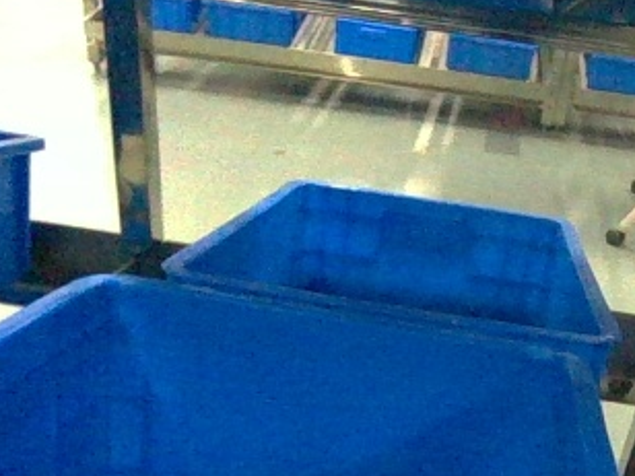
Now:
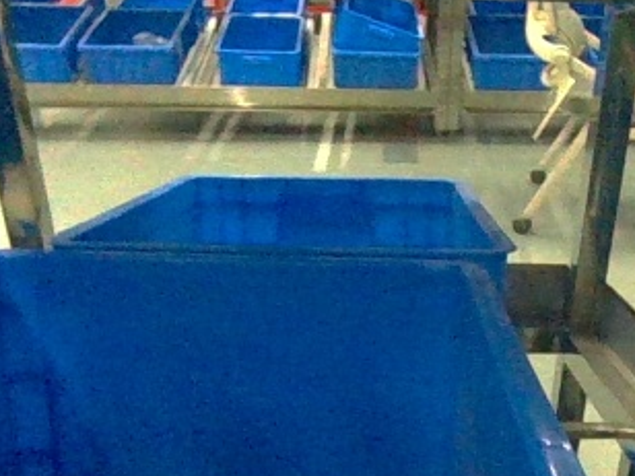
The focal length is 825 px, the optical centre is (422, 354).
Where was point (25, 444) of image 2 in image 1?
[116, 460]
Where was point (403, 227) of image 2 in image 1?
[502, 260]
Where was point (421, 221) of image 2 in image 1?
[521, 252]
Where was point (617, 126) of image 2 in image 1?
out of view
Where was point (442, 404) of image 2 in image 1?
out of view
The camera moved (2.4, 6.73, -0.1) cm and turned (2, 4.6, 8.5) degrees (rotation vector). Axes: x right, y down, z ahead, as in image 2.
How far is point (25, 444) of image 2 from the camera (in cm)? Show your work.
Match in image 1: (116, 460)
Lens distortion: small
With the camera's turn undone = (116, 460) rotated by (-2, -4.6, -8.5) degrees = (59, 544)
Parallax in y = 544 − 444 = 100 px
Pixels from centre = 544 − 354 = 190 px
Depth = (focal length × move down − pixels from centre × move ahead) ÷ parallax = (825 × 6.73 − 190 × (-0.1)) ÷ 100 = (5552.25 − (-19)) ÷ 100 = 5571.25 ÷ 100 = 55.7 cm
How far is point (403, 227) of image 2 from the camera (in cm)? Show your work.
Match in image 1: (502, 260)
Lens distortion: small
With the camera's turn undone = (502, 260) rotated by (-2, -4.6, -8.5) degrees = (423, 283)
Parallax in y = 283 − 227 = 56 px
Pixels from centre = 283 − 354 = -71 px
Depth = (focal length × move down − pixels from centre × move ahead) ÷ parallax = (825 × 6.73 − (-71) × (-0.1)) ÷ 56 = (5552.25 − 7.1) ÷ 56 = 5545.15 ÷ 56 = 99.0 cm
